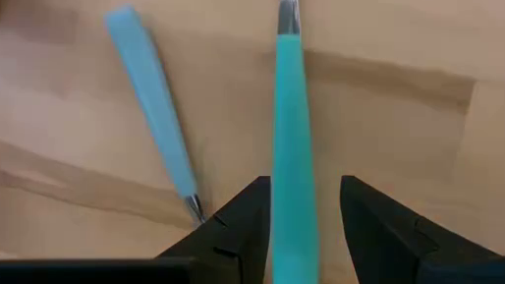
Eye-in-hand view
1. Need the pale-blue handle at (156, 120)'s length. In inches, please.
4 inches
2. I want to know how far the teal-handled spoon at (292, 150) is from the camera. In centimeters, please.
13 centimeters
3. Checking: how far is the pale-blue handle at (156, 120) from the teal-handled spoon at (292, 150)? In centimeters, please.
6 centimeters
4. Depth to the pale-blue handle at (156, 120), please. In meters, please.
0.14 meters
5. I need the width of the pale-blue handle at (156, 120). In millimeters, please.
14 millimeters
